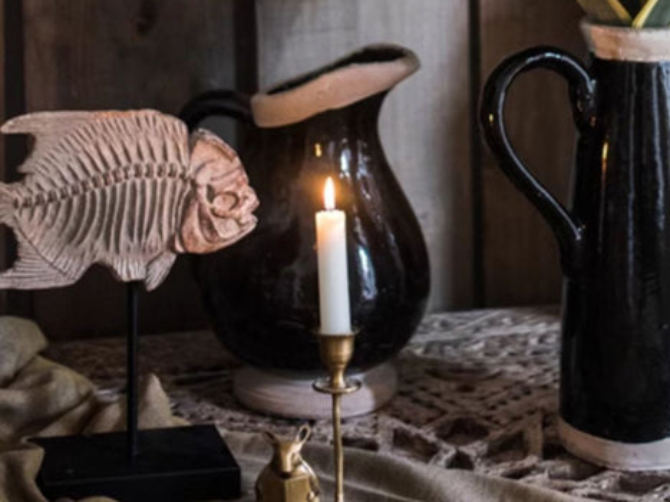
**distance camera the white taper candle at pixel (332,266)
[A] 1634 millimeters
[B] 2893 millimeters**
[A]

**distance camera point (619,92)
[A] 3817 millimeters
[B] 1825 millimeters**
[B]

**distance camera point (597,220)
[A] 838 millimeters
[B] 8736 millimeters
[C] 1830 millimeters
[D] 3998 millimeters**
[C]

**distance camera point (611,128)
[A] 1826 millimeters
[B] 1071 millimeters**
[A]

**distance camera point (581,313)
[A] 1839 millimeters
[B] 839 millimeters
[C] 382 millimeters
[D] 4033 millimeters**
[A]

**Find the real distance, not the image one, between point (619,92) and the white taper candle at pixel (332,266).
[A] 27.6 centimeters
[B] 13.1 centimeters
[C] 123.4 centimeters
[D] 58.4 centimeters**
[A]

